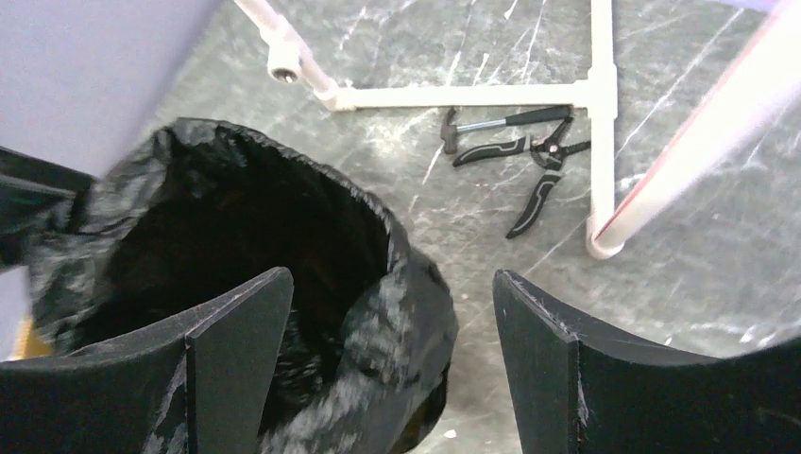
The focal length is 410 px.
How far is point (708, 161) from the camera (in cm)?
21.1
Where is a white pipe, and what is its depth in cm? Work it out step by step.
Pixel: (293, 65)
Edge pixels: (268, 66), (303, 40)
Apparent size = √((303 - 268)² + (66 - 40)²) = 44 px
Actual size ≈ 5.2 cm
Depth = focal length × actual size / apparent size = 410 × 5.2 / 44 = 48.5 cm
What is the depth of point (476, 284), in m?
0.510
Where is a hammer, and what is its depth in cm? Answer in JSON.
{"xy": [557, 113], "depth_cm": 52.7}
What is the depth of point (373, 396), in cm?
20.7
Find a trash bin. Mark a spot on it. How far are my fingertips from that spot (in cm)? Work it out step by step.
Where the fingertips would meet: pixel (391, 276), depth ≈ 14.9 cm
Trash bin: pixel (218, 208), depth ≈ 32.0 cm
Forward = object depth - fingertip depth = 32.0 - 14.9 = 17.1 cm
Right of the fingertips ≈ -14.2 cm
Down from the fingertips ≈ -3.2 cm
Total distance = √(forward² + right² + down²) = √(17.1² + (-14.2)² + (-3.2)²) = 22.5 cm
